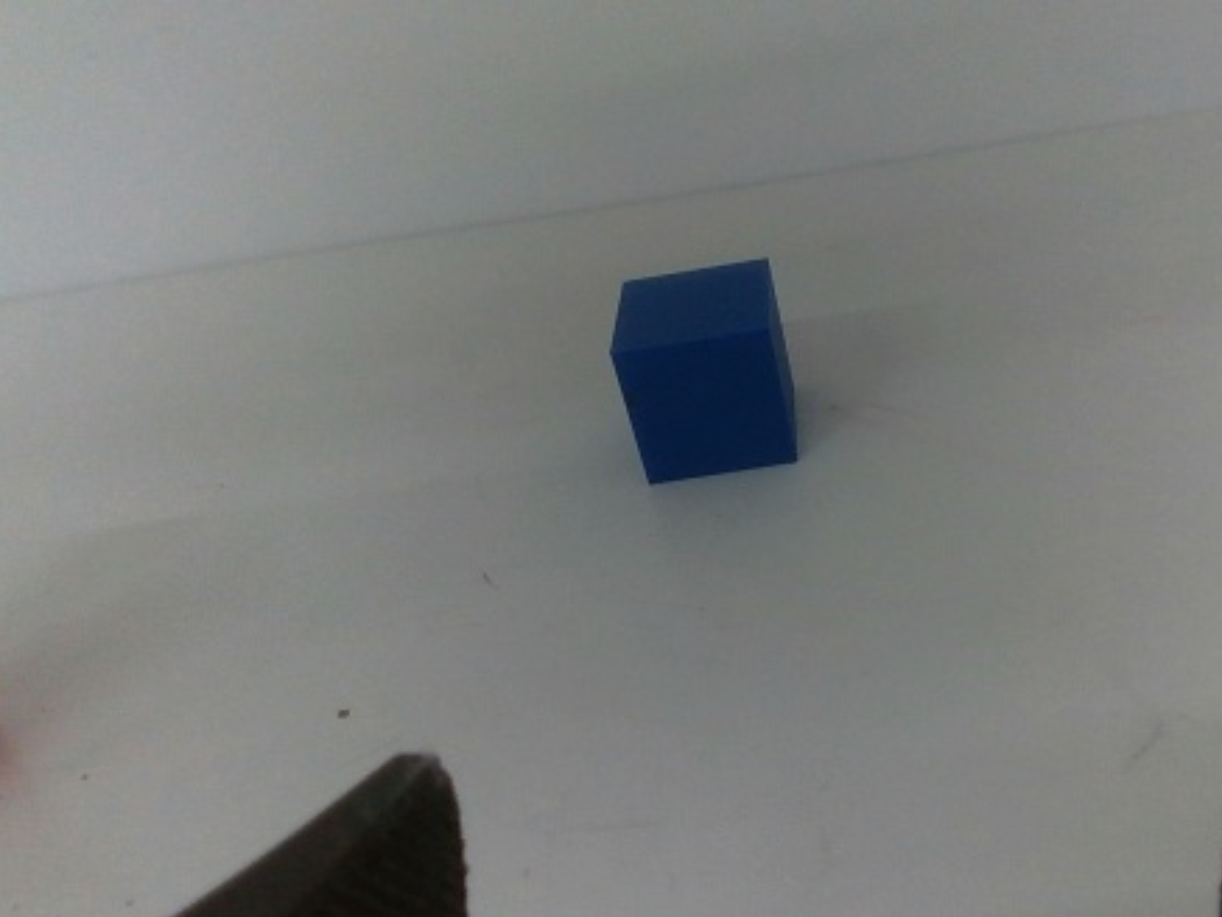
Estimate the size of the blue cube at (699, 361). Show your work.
True size ~ 6.9 cm
Edge pixels: (684, 271), (718, 470)
Size in the image = sqrt((718 - 684)**2 + (470 - 271)**2) = 202 px
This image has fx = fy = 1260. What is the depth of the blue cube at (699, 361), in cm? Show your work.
Distance from the camera = focal length * true size / size in the image = 1260 * 6.9 / 202 = 43.0 cm
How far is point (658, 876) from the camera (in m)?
0.291
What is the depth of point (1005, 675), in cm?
32.3
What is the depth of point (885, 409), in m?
0.439
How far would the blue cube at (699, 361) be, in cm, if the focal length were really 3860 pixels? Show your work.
Distance from the camera = focal length * true size / size in the image = 3860 * 6.9 / 202 = 131.9 cm
